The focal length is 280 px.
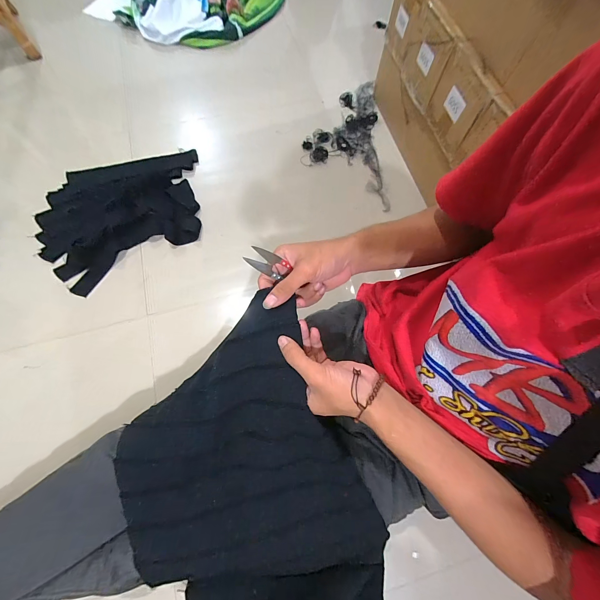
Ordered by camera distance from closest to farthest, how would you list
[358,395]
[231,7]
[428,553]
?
1. [358,395]
2. [428,553]
3. [231,7]

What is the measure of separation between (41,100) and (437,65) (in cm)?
135.7

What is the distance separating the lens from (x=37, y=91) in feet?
3.348

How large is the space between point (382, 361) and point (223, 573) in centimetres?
37.7

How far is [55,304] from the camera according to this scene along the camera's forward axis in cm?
63.1

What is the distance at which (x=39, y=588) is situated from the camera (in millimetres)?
397

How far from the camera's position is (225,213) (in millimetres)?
742

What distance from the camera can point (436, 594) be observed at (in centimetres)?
47.5

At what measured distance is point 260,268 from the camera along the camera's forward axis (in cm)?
35.0

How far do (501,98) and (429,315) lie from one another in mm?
393

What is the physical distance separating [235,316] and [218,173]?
41.6 cm

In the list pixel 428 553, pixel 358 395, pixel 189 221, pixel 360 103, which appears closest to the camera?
pixel 358 395

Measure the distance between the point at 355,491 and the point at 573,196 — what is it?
0.424 m

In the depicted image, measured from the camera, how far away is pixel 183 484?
15.74 inches

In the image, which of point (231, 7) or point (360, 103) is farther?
point (231, 7)

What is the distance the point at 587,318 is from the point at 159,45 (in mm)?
1423

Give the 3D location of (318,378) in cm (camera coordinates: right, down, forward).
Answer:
(1.9, 8.2, 29.5)

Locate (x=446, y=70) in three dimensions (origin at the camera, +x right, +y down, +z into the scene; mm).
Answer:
(291, -455, 556)

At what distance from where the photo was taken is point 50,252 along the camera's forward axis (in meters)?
0.671

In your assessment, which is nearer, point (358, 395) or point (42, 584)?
point (358, 395)

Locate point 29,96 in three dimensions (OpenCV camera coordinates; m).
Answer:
(-0.979, -0.738, 1.019)

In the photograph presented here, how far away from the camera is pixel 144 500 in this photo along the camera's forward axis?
1.294ft

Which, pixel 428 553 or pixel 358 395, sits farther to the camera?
pixel 428 553
